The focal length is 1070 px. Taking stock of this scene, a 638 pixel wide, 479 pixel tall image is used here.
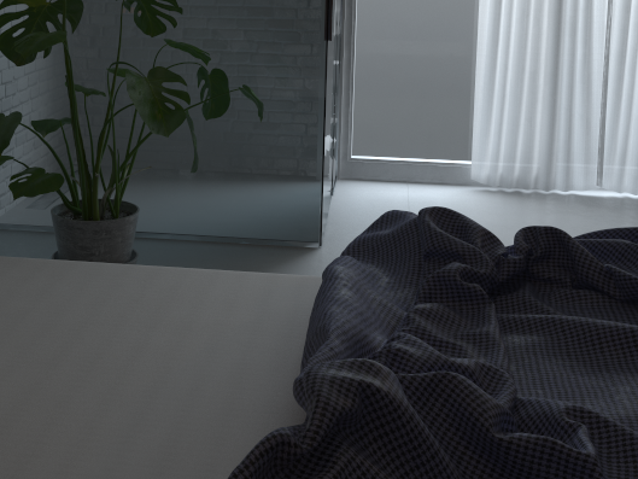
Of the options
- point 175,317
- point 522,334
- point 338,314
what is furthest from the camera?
point 175,317

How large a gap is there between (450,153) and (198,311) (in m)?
3.30

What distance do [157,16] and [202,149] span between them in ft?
1.84

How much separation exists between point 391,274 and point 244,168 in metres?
2.05

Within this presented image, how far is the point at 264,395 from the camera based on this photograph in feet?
6.47

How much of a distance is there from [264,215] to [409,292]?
2.15 metres

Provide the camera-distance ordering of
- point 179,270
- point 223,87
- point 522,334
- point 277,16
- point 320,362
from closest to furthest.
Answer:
point 320,362 → point 522,334 → point 179,270 → point 223,87 → point 277,16

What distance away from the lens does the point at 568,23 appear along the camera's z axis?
5.13 m

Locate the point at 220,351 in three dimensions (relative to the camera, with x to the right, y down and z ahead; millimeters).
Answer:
(-196, 218, 2150)

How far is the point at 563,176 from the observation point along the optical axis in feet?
17.4

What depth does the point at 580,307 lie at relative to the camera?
2201mm

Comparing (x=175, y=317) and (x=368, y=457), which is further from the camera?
(x=175, y=317)

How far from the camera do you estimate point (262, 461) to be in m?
1.35

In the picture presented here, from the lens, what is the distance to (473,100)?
5373 millimetres

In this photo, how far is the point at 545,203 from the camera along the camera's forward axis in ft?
16.9

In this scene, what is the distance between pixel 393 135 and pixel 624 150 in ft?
3.65

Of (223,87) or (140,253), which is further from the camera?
(140,253)

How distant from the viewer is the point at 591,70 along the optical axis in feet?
17.0

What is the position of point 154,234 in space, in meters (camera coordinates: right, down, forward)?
(-0.67, -0.02, 4.36)

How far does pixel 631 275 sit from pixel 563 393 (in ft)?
1.31

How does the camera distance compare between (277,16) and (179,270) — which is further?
(277,16)

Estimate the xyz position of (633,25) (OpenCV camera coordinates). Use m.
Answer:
(1.51, -1.02, 5.11)

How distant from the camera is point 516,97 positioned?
5203 millimetres
